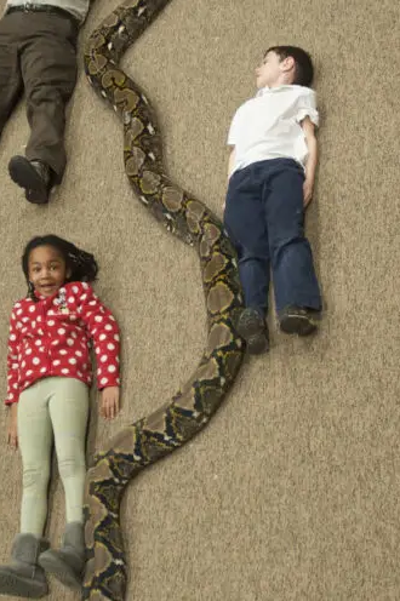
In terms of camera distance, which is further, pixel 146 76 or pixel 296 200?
pixel 146 76

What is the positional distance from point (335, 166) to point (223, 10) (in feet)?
4.18

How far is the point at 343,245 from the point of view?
2834 mm

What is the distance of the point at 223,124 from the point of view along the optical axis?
3.43 meters

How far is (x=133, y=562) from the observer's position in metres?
2.43

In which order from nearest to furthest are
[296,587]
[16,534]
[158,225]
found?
[296,587] → [16,534] → [158,225]

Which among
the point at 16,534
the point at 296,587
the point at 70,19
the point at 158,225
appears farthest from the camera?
the point at 70,19

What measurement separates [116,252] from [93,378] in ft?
2.09

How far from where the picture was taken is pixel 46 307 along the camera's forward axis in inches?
117

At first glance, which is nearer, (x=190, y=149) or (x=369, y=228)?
(x=369, y=228)

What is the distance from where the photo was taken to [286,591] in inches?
86.8

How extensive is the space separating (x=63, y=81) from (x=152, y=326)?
162 centimetres

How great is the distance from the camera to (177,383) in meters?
2.78

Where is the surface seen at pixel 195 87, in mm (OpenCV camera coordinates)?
(-29, -999, 3633)

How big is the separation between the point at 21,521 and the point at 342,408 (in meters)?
1.26

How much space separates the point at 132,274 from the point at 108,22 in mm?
1510

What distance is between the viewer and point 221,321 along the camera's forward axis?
108 inches

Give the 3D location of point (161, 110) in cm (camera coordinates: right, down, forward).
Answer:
(-19, -90, 363)

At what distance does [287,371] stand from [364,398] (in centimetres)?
30

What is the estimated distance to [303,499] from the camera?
236cm

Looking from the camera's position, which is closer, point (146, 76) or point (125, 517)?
point (125, 517)

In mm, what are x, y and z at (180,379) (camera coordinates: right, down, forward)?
(-79, 312, 2780)

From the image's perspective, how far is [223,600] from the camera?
2.26 m
